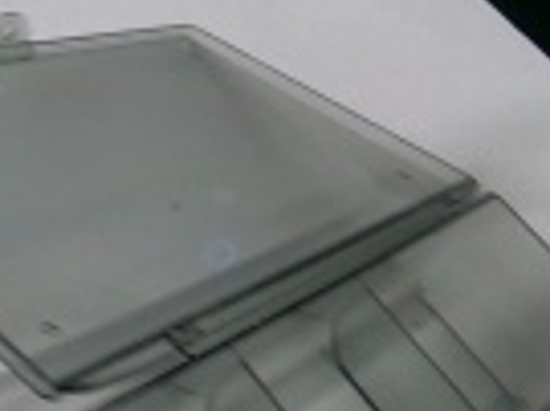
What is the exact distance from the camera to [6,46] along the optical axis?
0.903 feet

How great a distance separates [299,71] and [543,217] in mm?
126

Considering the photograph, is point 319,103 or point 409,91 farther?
point 409,91

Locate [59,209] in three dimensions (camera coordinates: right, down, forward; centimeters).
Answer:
(-6.0, 0.1, 24.1)

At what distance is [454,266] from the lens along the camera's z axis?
0.301m

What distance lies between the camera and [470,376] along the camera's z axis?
295mm

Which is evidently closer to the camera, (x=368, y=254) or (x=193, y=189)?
(x=368, y=254)

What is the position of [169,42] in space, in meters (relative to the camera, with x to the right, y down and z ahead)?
(-0.040, -0.061, 0.332)

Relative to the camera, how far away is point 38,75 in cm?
27.5

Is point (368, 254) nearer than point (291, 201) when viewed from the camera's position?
Yes

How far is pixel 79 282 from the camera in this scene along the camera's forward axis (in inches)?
8.96

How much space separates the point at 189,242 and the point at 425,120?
178 millimetres

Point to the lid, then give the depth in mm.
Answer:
[116, 181], 263 mm

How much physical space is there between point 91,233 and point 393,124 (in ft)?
0.601

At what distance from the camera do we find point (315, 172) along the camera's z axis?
32.8 cm

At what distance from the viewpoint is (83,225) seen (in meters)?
0.242

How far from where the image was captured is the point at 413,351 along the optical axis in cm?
28.5
